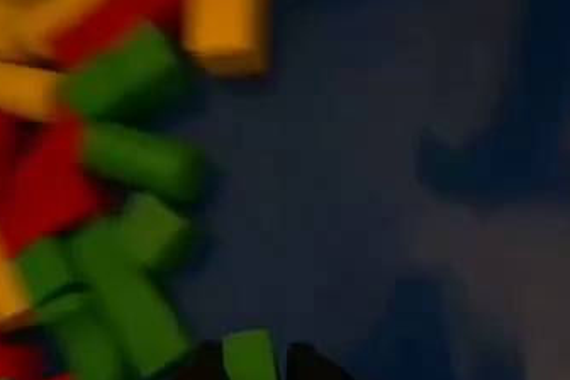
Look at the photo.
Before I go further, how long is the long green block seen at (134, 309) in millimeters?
about 90 mm
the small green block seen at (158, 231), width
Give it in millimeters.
about 40 mm
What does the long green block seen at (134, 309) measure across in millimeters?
about 33 mm
